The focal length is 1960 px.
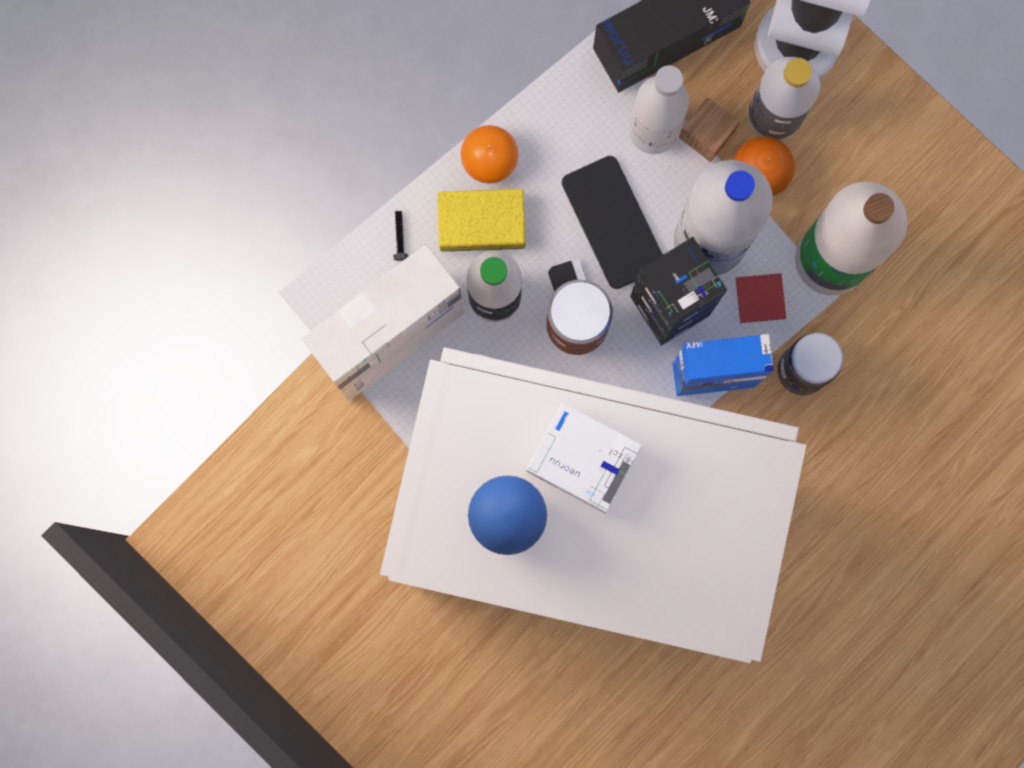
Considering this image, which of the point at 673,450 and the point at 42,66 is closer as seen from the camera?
the point at 673,450

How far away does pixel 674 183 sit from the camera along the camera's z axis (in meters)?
2.362

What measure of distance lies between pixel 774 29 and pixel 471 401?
65.6 centimetres

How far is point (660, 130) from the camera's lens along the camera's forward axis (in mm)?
2248

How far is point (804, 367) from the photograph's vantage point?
2.215 m

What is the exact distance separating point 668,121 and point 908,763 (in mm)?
794

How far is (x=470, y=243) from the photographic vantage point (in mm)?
2318

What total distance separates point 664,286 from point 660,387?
0.217 meters

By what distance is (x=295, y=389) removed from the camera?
2.335 metres

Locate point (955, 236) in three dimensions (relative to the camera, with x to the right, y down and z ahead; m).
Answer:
(0.532, -0.177, 2.356)

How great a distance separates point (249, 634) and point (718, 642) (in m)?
0.690

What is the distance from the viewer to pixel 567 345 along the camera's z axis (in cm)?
226.8

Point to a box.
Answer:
[583,458]

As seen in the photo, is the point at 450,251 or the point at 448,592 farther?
the point at 450,251

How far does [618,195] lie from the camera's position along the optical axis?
2352 millimetres

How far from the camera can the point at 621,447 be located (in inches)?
71.69

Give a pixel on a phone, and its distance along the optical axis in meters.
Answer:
[611, 220], 2.349 meters

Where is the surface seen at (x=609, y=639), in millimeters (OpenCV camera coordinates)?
(114, 299, 2302)
